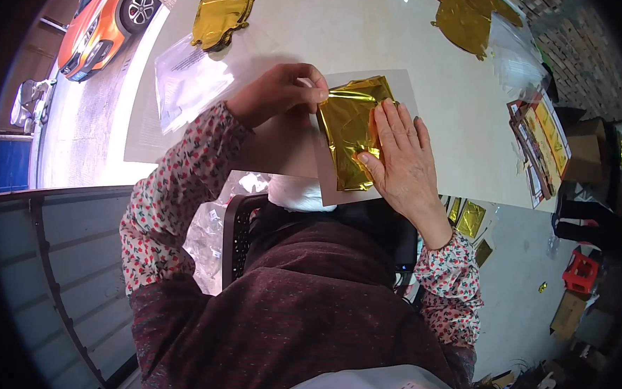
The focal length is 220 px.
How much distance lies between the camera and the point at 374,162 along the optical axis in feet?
0.876

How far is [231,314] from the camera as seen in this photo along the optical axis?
0.204m

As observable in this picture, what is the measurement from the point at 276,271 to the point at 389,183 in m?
0.197

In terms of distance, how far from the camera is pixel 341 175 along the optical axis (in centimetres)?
28.1

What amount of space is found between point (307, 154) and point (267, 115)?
0.082 meters

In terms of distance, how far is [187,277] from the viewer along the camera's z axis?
0.733 feet

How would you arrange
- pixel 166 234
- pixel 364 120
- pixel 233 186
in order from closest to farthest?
pixel 166 234 → pixel 364 120 → pixel 233 186

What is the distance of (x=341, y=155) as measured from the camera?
0.277m

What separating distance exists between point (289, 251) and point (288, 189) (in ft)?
0.512

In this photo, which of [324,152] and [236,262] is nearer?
[324,152]

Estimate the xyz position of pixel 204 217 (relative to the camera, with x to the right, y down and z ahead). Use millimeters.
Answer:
(-651, 138, 1206)

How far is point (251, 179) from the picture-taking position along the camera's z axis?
1.121 meters

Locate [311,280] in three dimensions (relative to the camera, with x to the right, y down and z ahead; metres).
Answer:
(-0.001, 0.117, 0.280)

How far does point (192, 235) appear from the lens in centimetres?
122.7

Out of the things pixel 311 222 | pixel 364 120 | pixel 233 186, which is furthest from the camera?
pixel 233 186

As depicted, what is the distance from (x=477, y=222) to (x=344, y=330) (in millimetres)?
832

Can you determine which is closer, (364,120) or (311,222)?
(364,120)

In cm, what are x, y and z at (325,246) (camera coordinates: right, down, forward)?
(2.5, 9.4, 38.1)

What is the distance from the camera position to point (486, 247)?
2.377 ft

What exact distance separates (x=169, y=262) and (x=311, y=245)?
244mm

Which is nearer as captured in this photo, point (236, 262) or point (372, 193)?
point (372, 193)

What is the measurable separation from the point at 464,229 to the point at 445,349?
72.4cm

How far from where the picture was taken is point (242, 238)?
19.66 inches
